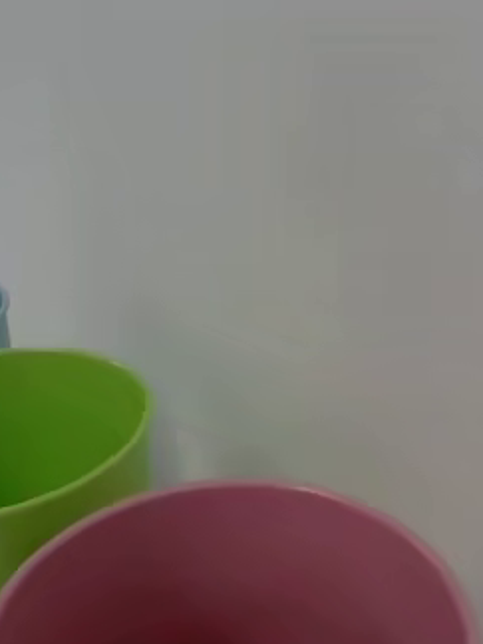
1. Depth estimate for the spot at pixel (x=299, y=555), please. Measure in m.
0.332
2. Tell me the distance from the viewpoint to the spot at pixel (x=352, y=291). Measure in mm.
446
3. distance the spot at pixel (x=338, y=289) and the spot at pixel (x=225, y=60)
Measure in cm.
15.3
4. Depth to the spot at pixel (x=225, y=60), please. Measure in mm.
467
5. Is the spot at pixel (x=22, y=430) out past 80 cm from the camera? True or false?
False.
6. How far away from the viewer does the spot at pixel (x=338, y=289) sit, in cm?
45.2
